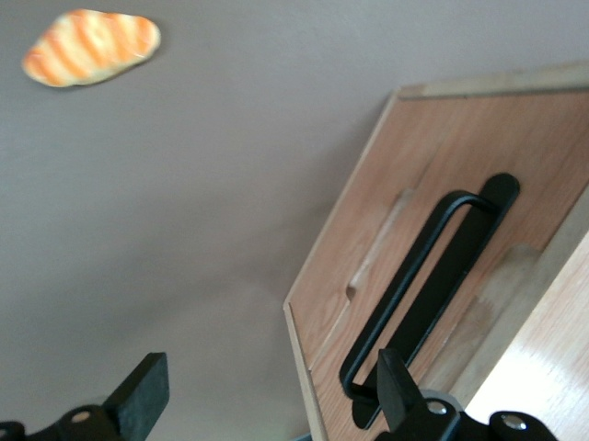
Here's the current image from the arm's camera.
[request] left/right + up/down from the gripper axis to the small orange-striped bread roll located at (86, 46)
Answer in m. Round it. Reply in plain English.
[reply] In the end effector's frame, pointing the fingers straight at the small orange-striped bread roll located at (86, 46) calls for a shift of 0.20 m to the left and 0.20 m up.
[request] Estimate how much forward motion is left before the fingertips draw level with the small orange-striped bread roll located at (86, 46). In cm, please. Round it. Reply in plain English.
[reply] To be level with the small orange-striped bread roll located at (86, 46), the gripper must still advance 23 cm.
